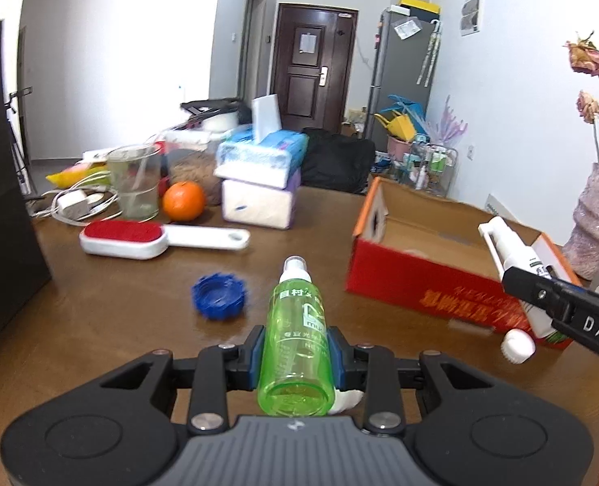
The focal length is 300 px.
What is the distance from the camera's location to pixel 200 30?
2059mm

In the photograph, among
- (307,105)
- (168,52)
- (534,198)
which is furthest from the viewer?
(307,105)

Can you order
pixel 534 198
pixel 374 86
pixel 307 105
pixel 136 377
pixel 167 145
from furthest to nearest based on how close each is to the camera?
pixel 307 105, pixel 374 86, pixel 534 198, pixel 167 145, pixel 136 377

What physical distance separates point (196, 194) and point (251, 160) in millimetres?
101

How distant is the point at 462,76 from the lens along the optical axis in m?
1.78

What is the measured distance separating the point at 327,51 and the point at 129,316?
473.7 cm

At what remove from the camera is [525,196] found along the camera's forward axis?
106.2 cm

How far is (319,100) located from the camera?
432.4cm

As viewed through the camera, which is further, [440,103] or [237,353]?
[440,103]

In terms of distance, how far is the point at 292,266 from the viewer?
185 mm

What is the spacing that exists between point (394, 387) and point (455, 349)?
10.17 inches

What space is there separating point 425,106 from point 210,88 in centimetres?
205.7

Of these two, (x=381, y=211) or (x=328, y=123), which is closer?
(x=381, y=211)

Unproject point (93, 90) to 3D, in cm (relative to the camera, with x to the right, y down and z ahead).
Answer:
(-215.2, -163.9, 236.1)

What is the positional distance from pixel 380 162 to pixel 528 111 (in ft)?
5.70

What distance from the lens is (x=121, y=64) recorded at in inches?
87.05

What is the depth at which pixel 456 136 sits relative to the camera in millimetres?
1884

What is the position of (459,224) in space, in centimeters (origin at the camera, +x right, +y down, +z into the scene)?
(27.8, -3.5, 47.6)

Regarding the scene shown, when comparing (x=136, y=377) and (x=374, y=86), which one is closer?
(x=136, y=377)

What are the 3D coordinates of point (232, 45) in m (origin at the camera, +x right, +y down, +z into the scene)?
(-0.685, -2.067, 2.633)

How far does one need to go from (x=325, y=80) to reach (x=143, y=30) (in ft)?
9.30

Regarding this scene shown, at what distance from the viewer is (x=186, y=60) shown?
221.0 cm

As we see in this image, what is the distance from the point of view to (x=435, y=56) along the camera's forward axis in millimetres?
2325
